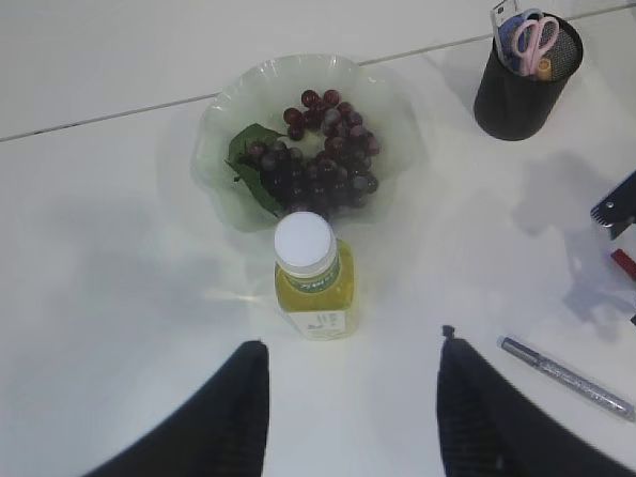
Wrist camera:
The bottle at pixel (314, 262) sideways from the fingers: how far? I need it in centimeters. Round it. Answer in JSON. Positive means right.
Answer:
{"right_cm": -2}
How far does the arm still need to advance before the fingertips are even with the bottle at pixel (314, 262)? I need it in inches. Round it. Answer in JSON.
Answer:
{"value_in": 8}
